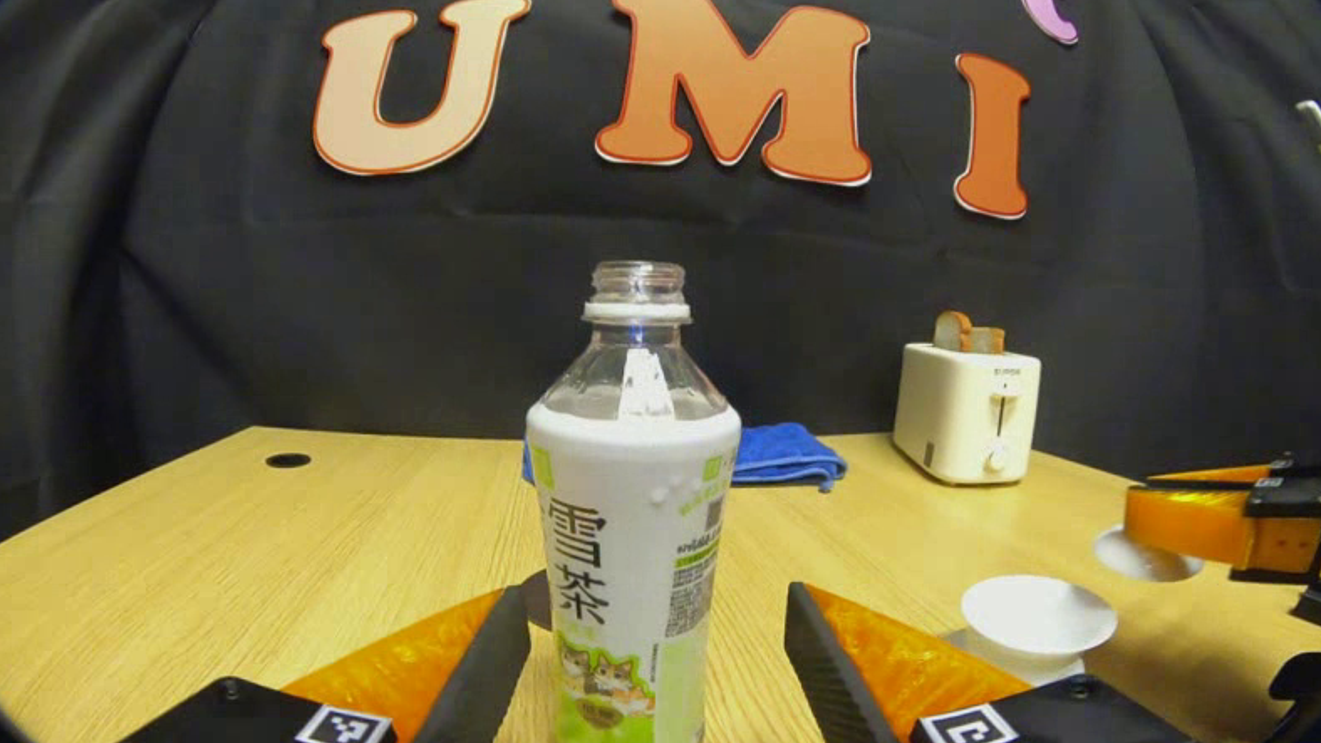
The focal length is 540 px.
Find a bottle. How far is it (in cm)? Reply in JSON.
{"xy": [636, 428], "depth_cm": 11.9}
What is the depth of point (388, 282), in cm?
55.1
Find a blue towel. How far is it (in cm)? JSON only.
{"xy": [778, 450], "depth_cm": 51.9}
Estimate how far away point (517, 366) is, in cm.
59.3
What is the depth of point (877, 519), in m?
0.386
